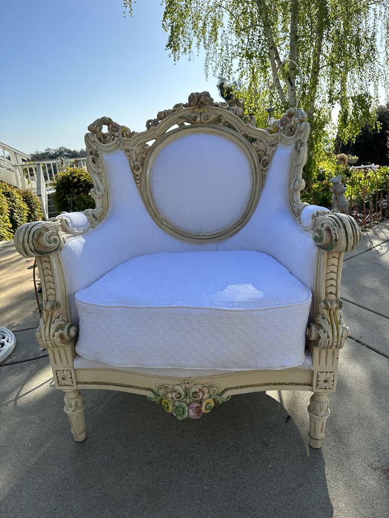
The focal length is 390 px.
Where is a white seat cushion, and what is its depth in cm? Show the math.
Pixel: (196, 312)
Edge pixels: (79, 313), (308, 310)
Size in pixels = √((308 − 79)² + (313 − 310)²) = 229 px
Physical size ≈ 60.3 cm
Distance from the camera = focal length × physical size / size in pixels = 390 × 60.3 / 229 = 102.7 cm
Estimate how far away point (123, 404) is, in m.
1.406
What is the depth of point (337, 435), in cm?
121.2
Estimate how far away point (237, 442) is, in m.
1.217
